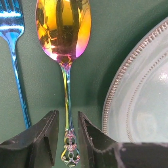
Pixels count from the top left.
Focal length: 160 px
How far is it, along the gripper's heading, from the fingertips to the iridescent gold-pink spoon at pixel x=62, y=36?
Roughly 2.7 cm
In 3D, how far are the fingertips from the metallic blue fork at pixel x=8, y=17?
Roughly 9.5 cm
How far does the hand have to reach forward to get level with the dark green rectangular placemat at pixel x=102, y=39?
Roughly 4.4 cm
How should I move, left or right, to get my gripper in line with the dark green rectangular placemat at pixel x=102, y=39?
Right
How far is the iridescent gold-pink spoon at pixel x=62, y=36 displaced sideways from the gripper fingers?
Left 0.3 cm
